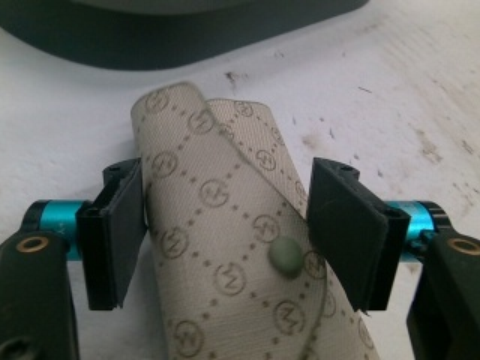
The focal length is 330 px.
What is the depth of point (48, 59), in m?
0.142
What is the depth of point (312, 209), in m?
0.096
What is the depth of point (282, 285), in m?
0.086
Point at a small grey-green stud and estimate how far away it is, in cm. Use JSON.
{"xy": [287, 257], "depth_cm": 8.8}
